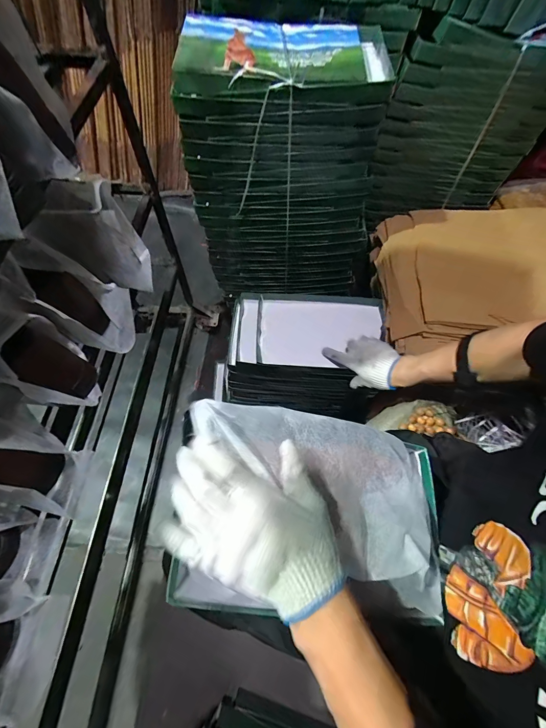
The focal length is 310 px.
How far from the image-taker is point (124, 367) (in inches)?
45.65

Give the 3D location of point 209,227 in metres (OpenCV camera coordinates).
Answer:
(-0.161, -0.344, 0.802)

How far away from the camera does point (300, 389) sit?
34.36 inches

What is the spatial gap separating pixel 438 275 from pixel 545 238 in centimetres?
27.2

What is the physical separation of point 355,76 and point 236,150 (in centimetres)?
23.7

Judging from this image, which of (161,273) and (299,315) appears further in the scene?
(161,273)

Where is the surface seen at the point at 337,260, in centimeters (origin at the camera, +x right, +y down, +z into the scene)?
(18.3, -29.2, 90.2)

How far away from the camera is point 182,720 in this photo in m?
0.706

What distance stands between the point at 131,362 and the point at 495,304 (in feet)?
3.834

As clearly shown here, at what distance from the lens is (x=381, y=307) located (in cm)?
82.3

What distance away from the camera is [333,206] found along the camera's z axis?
29.35 inches

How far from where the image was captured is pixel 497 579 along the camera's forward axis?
0.940 ft

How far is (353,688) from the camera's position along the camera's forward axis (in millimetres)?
232

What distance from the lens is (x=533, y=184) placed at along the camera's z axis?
906 millimetres

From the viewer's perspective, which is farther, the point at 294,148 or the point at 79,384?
the point at 294,148

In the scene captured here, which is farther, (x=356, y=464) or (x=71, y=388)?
(x=71, y=388)

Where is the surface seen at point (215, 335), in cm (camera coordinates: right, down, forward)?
(-23.4, -11.1, 128.0)

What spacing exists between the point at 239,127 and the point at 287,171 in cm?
12.0

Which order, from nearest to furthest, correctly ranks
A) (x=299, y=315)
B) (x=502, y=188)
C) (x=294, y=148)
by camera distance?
1. (x=294, y=148)
2. (x=299, y=315)
3. (x=502, y=188)

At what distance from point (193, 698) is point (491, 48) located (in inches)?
63.99

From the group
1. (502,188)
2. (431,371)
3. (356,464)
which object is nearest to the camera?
(356,464)

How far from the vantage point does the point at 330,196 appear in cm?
71.8

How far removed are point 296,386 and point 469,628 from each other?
613 mm
